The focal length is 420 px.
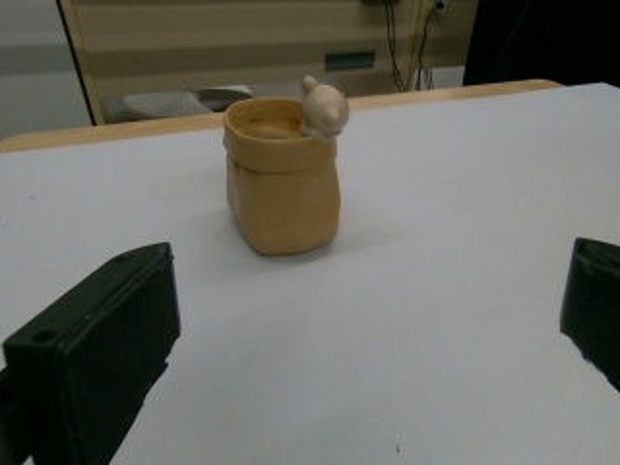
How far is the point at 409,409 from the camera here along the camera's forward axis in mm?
189

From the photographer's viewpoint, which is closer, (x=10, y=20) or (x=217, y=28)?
(x=10, y=20)

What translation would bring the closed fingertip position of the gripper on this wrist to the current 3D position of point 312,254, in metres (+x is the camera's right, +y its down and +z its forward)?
(-0.012, 0.007, 0.165)

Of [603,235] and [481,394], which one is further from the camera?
[603,235]

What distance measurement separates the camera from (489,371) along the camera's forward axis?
0.206 metres

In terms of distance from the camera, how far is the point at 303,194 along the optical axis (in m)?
0.252

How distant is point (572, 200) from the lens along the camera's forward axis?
342mm

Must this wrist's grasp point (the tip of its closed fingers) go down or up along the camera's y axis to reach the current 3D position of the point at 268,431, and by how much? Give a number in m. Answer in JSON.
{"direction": "down", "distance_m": 0.078}

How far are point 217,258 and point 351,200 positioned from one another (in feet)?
0.384

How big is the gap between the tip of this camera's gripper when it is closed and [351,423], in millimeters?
105

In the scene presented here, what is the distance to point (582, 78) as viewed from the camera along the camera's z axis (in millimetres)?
1203

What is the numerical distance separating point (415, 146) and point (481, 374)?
0.264 metres

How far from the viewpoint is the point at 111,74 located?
128.4 centimetres

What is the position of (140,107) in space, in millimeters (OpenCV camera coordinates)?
(-706, -522, 1777)

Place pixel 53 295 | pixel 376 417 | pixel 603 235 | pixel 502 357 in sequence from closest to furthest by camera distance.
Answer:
pixel 376 417, pixel 502 357, pixel 53 295, pixel 603 235

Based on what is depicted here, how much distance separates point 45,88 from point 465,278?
1333 mm

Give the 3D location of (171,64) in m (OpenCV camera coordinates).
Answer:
(-0.434, -0.527, 1.334)

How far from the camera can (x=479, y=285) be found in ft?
0.842

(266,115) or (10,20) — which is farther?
(10,20)

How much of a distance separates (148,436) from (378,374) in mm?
106

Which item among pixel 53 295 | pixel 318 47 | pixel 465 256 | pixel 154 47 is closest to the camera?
pixel 53 295

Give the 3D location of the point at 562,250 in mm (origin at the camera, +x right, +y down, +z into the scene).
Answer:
(177, 13, 286)

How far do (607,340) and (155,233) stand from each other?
26.9 centimetres

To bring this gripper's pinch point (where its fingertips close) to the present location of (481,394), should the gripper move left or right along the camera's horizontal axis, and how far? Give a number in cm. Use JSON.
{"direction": "right", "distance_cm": 6.8}

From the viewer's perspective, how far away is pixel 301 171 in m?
0.243

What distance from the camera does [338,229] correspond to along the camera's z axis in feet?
0.990

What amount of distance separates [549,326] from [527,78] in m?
1.415
